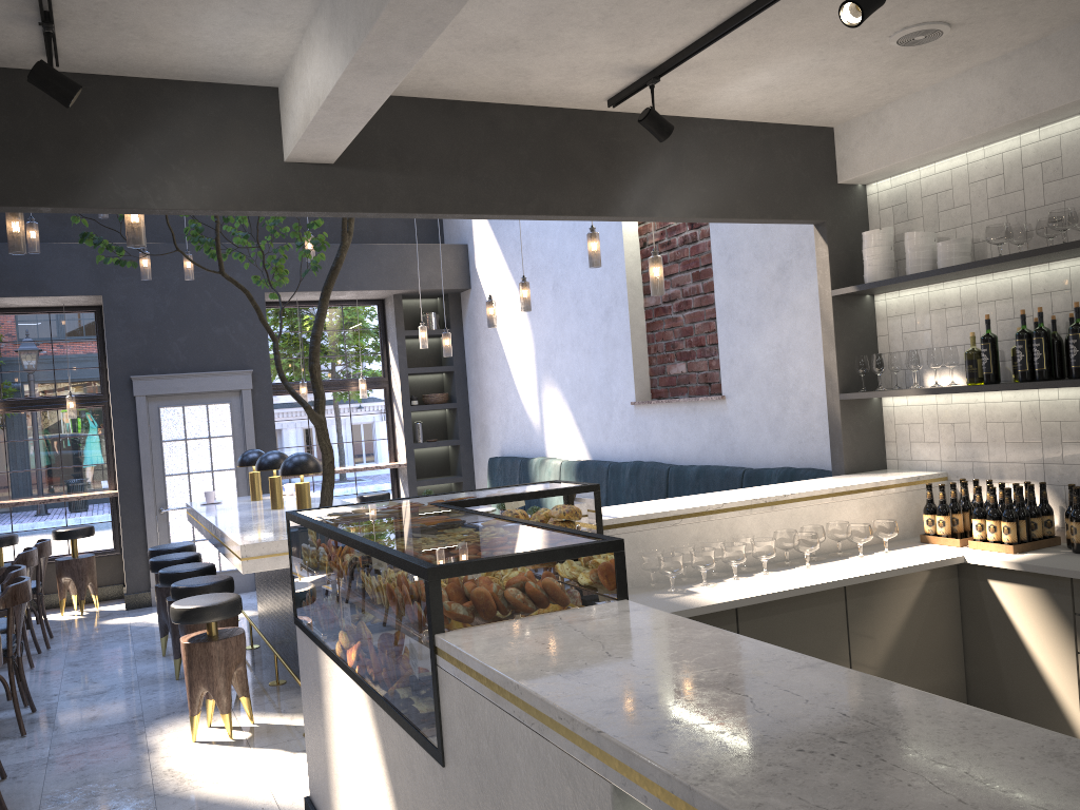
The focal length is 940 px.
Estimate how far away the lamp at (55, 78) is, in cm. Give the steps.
Opposite edges: (44, 31), (69, 107)
Actual size ~ 25.5 cm
Size in pixels = sqrt((69 - 44)**2 + (107 - 31)**2) = 80 px
Depth = focal length * actual size / size in pixels = 940 * 25.5 / 80 = 299.6 cm
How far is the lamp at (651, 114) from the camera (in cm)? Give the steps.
Opposite edges: (648, 86), (670, 135)
Actual size ~ 22.6 cm
Size in pixels = sqrt((670 - 648)**2 + (135 - 86)**2) = 54 px
Depth = focal length * actual size / size in pixels = 940 * 22.6 / 54 = 393.4 cm
